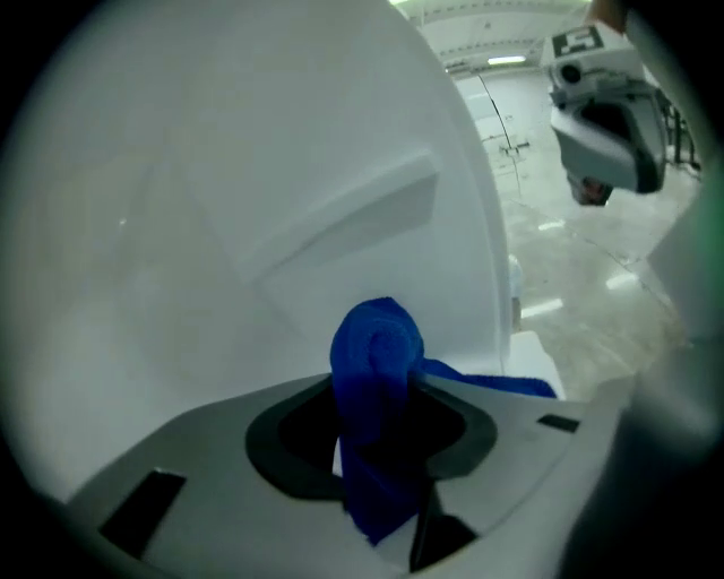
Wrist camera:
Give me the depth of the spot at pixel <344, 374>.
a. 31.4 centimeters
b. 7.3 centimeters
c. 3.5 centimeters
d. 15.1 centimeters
b.

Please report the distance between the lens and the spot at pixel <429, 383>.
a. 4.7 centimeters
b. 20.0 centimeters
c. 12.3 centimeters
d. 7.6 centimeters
d.

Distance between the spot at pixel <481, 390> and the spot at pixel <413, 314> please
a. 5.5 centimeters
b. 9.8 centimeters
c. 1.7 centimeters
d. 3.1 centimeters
a.

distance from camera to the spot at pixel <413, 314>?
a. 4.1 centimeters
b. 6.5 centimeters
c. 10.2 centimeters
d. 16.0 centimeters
c.

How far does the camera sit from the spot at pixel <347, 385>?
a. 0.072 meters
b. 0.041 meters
a.

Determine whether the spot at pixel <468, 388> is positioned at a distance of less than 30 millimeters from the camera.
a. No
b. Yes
a.

